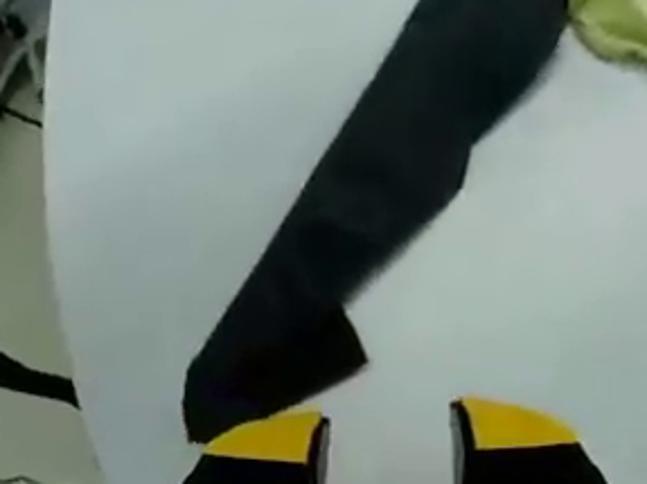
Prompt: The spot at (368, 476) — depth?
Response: Approx. 174 millimeters

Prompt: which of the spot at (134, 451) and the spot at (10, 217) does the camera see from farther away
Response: The spot at (10, 217)

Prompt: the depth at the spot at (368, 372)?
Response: Approx. 190 millimeters

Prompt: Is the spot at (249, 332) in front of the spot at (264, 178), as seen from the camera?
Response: Yep

